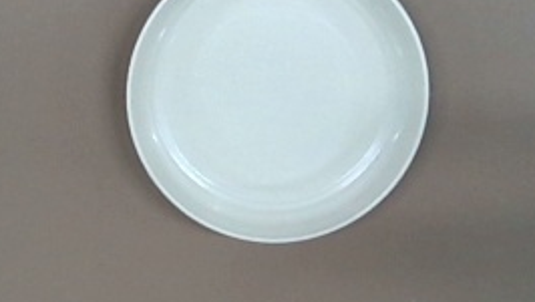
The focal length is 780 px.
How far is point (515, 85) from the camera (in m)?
0.53
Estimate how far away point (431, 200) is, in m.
0.55
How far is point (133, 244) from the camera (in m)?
0.56
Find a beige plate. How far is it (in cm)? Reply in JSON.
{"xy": [276, 93], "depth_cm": 53.1}
